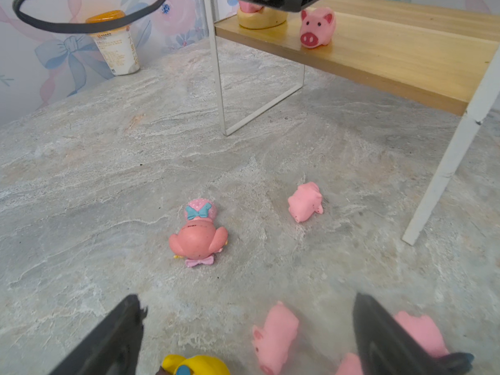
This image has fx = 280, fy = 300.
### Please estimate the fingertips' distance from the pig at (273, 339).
14.3cm

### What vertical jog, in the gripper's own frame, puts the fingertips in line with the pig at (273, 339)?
12.6cm down

